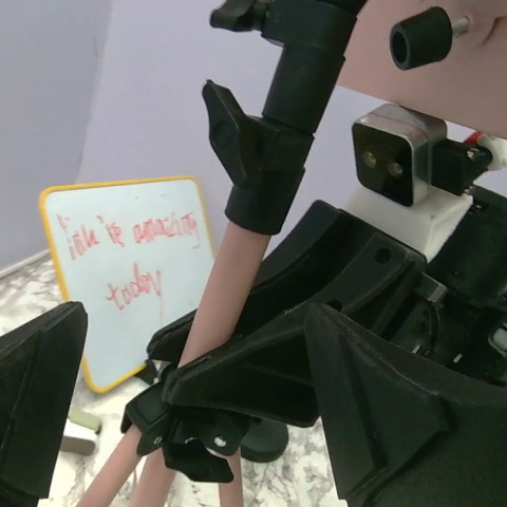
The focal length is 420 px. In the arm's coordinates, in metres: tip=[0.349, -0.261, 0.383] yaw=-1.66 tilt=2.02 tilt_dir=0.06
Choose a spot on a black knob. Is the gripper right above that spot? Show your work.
Black knob: pixel (423, 37)
Where the gripper would land: (194, 311)
Error right in the picture ~ 0.047 m
Error up in the picture ~ 0.025 m
Picture right, in the arm's axes = (cos(yaw), sin(yaw)) = (cos(-1.66), sin(-1.66)) = (-0.089, -0.996)
Picture up, in the arm's axes = (-sin(yaw), cos(yaw)) = (0.996, -0.089)
Move = error right * picture right + error up * picture up = 0.047 * (-0.089, -0.996) + 0.025 * (0.996, -0.089) = (0.021, -0.049) m
Target = tip + move = (0.349, -0.261) + (0.021, -0.049) = (0.370, -0.310) m
Distance to move = sqrt(0.021**2 + (-0.049)**2) = 0.053 m
Lined up (within 0.02 m)? 0.053 >= 0.02, so no
